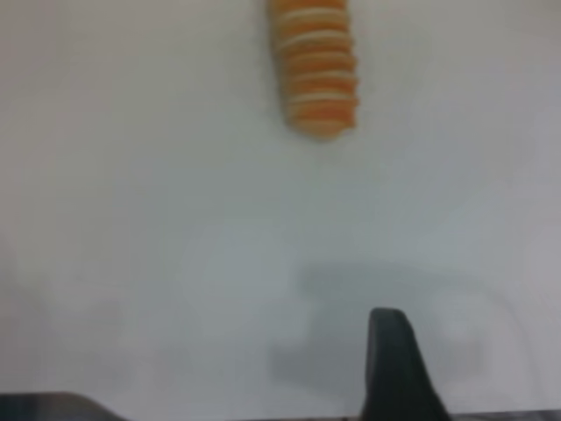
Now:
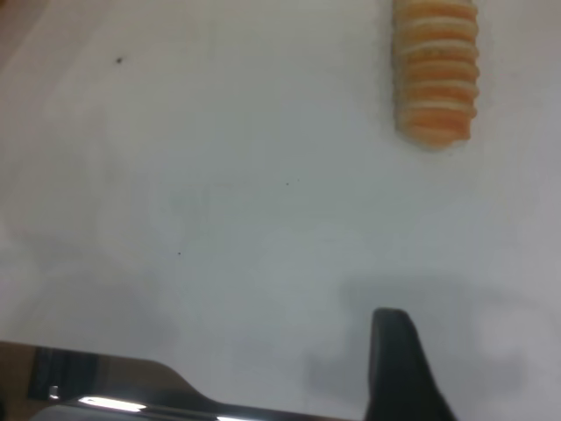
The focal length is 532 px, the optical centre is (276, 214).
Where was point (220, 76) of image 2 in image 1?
[98, 87]
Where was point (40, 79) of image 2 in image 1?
out of view
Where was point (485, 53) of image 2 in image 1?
[361, 39]
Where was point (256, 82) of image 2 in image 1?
[137, 89]
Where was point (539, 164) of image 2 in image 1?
[424, 142]
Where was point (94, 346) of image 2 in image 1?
out of view
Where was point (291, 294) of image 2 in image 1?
[201, 302]
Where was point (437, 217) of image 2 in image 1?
[336, 206]
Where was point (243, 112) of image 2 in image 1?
[127, 122]
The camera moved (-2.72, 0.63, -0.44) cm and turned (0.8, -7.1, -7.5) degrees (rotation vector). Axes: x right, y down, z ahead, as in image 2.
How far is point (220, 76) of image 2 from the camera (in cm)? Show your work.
In image 1: (98, 87)
Lens distortion: small
Without the rotation = (98, 87) rotated by (-0.8, 7.1, 7.5) degrees = (186, 81)
Shift in x = 186 - 220 = -34 px
Pixels from centre = 186 - 276 = -90 px
Depth = (focal length * move right - pixels from centre * move ahead) / shift = (532 * (-2.72) - (-90) * (-0.44)) / (-34) = (-1447.04 - 39.6) / (-34) = -1486.64 / (-34) = 43.7 cm
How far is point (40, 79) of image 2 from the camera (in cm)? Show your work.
In image 1: out of view, so can't triangulate
Depth by eye: about 45.5 cm
